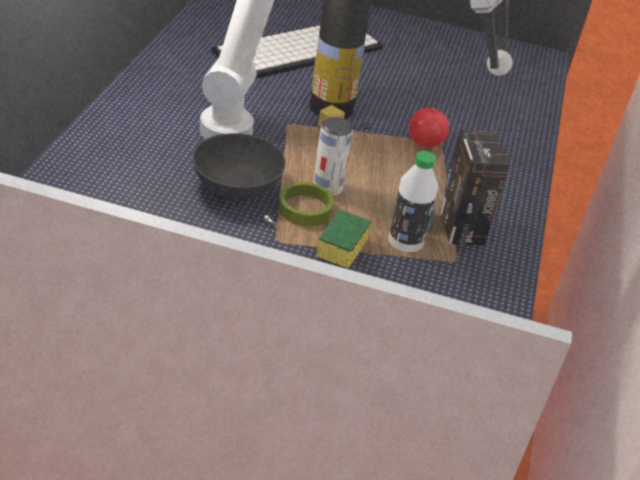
viewer distance to the ball at pixel [502, 63]: 1.45 m
the spot at [411, 181] depth estimate: 1.42 m
foreground pick, the spot at [322, 79] vs the spot at [456, 191]: The spot at [456, 191]
